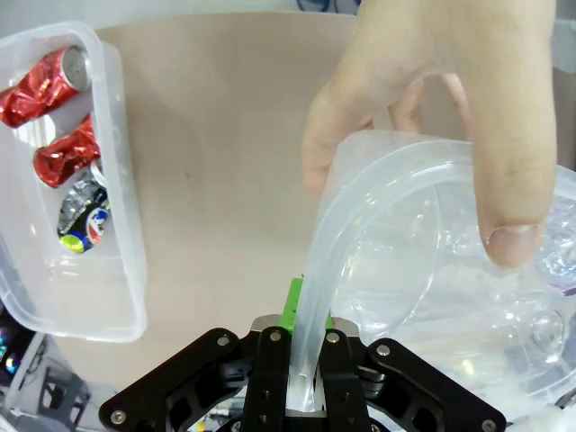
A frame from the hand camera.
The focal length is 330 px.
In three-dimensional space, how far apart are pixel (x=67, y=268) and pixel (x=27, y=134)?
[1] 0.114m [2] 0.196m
2
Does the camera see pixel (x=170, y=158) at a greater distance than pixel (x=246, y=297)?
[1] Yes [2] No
2
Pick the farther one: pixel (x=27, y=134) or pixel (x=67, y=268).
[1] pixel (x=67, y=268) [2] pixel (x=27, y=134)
1
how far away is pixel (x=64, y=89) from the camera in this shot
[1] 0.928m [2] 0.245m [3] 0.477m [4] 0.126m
2
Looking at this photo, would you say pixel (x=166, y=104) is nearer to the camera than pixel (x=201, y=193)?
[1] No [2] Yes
2
